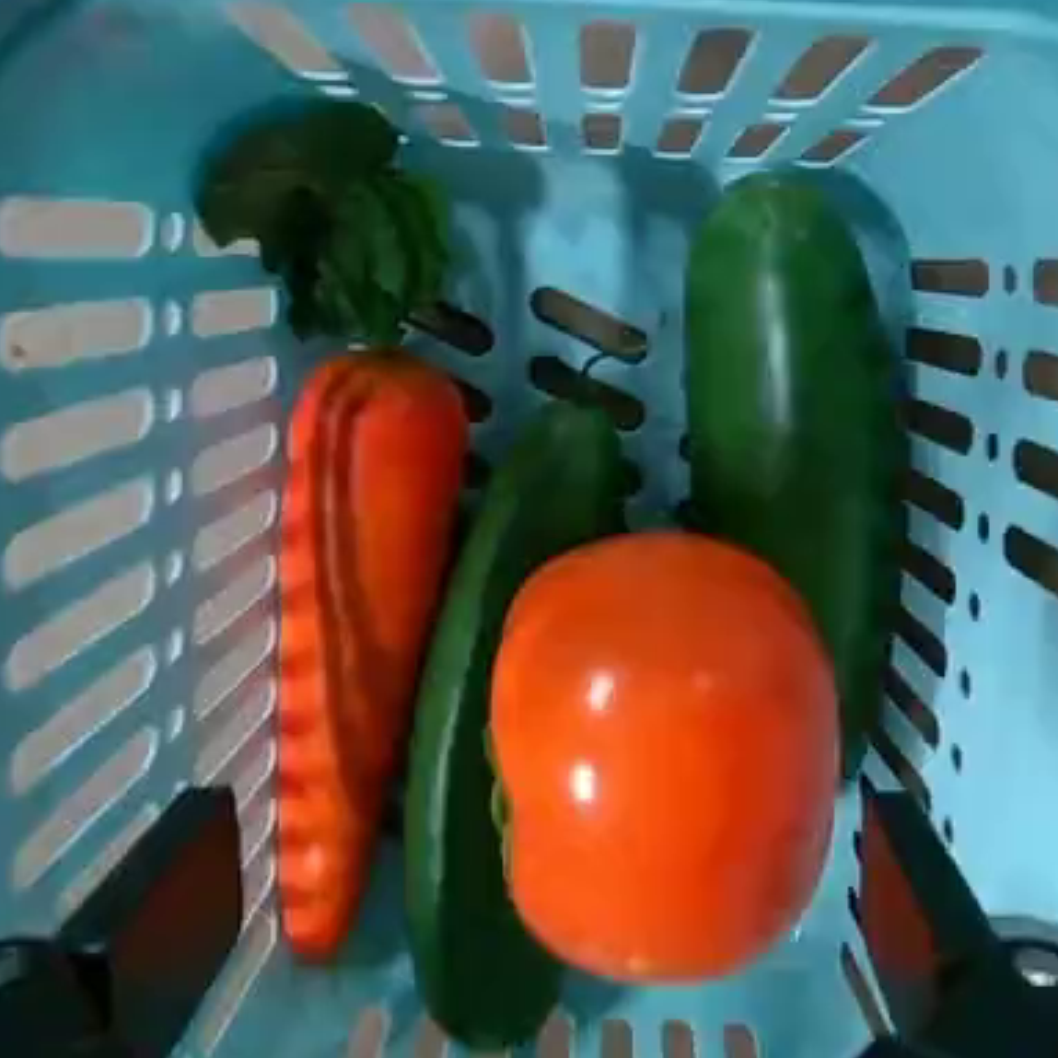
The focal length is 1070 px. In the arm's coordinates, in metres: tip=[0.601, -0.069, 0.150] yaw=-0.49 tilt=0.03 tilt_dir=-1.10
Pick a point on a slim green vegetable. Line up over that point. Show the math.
Slim green vegetable: pixel (470, 821)
Spot straight below the gripper: (565, 699)
Offset right in the image ~ -0.025 m
Offset up in the image ~ -0.053 m
Image right, in the arm's axes = (cos(yaw), sin(yaw)) = (cos(-0.49), sin(-0.49)) = (0.882, -0.471)
Image up, in the arm's axes = (-sin(yaw), cos(yaw)) = (0.471, 0.882)
Move = offset right * image right + offset up * image up = -0.025 * (0.882, -0.471) + (-0.053) * (0.471, 0.882) = (-0.047, -0.035) m
Goal = tip + move = (0.601, -0.069) + (-0.047, -0.035) = (0.554, -0.104) m
Length of the move = sqrt((-0.047)**2 + (-0.035)**2) = 0.059 m
Lined up to begin with (within 0.02 m)? 0.059 >= 0.02, so no
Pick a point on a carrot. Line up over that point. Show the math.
Carrot: pixel (360, 620)
Spot straight below the gripper: (565, 699)
Offset right in the image ~ -0.050 m
Offset up in the image ~ -0.004 m
Image right, in the arm's axes = (cos(yaw), sin(yaw)) = (cos(-0.49), sin(-0.49)) = (0.882, -0.471)
Image up, in the arm's axes = (-sin(yaw), cos(yaw)) = (0.471, 0.882)
Move = offset right * image right + offset up * image up = -0.050 * (0.882, -0.471) + (-0.004) * (0.471, 0.882) = (-0.046, 0.020) m
Goal = tip + move = (0.601, -0.069) + (-0.046, 0.020) = (0.555, -0.049) m
Length of the move = sqrt((-0.046)**2 + 0.020**2) = 0.050 m
Lined up to begin with (within 0.02 m)? 0.050 >= 0.02, so no
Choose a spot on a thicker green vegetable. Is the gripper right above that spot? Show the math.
Thicker green vegetable: pixel (785, 382)
Spot straight below the gripper: (565, 699)
Offset right in the image ~ 0.049 m
Offset up in the image ~ 0.052 m
Image right, in the arm's axes = (cos(yaw), sin(yaw)) = (cos(-0.49), sin(-0.49)) = (0.882, -0.471)
Image up, in the arm's axes = (-sin(yaw), cos(yaw)) = (0.471, 0.882)
Move = offset right * image right + offset up * image up = 0.049 * (0.882, -0.471) + 0.052 * (0.471, 0.882) = (0.068, 0.023) m
Goal = tip + move = (0.601, -0.069) + (0.068, 0.023) = (0.669, -0.046) m
Length of the move = sqrt(0.068**2 + 0.023**2) = 0.072 m
Lined up (within 0.02 m)? 0.072 >= 0.02, so no
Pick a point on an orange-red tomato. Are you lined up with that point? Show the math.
Orange-red tomato: pixel (669, 758)
Spot straight below the gripper: (565, 699)
Offset right in the image ~ 0.019 m
Offset up in the image ~ -0.009 m
Image right, in the arm's axes = (cos(yaw), sin(yaw)) = (cos(-0.49), sin(-0.49)) = (0.882, -0.471)
Image up, in the arm's axes = (-sin(yaw), cos(yaw)) = (0.471, 0.882)
Move = offset right * image right + offset up * image up = 0.019 * (0.882, -0.471) + (-0.009) * (0.471, 0.882) = (0.013, -0.017) m
Goal = tip + move = (0.601, -0.069) + (0.013, -0.017) = (0.614, -0.086) m
Length of the move = sqrt(0.013**2 + (-0.017)**2) = 0.021 m
Lined up (within 0.02 m)? 0.021 >= 0.02, so no
